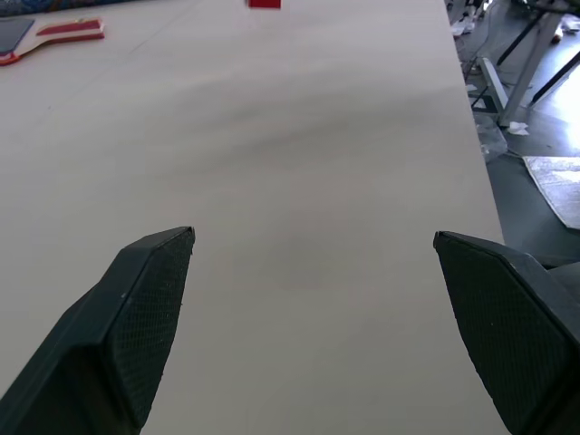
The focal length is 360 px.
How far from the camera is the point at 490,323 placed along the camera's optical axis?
0.07 metres

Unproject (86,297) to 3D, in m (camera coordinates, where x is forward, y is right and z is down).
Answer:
(0.063, -0.036, 0.014)

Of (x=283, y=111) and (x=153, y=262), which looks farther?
(x=283, y=111)

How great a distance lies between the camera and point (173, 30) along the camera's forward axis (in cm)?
49.7

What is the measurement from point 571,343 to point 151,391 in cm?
7.5

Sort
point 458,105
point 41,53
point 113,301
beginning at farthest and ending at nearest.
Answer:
point 41,53 → point 458,105 → point 113,301

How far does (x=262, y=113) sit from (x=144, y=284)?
0.896ft

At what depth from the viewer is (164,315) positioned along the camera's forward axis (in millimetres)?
76

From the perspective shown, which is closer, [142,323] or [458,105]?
[142,323]

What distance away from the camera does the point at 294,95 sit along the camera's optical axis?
339 millimetres

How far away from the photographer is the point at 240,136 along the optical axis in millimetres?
294

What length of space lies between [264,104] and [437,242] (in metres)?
0.26

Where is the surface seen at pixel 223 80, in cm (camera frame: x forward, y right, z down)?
(37.3, -6.9, -14.5)

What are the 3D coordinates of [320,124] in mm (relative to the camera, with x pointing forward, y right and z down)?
(301, 26, -79)

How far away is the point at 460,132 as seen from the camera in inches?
11.24

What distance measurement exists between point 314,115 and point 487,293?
10.23 inches

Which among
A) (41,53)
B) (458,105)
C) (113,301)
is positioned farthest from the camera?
(41,53)

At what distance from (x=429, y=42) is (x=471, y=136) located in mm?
199

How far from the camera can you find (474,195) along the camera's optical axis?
0.23 meters

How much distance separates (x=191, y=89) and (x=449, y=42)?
11.90 inches

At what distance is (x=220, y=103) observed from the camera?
0.34 m

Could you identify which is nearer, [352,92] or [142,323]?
[142,323]

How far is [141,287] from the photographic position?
0.07m
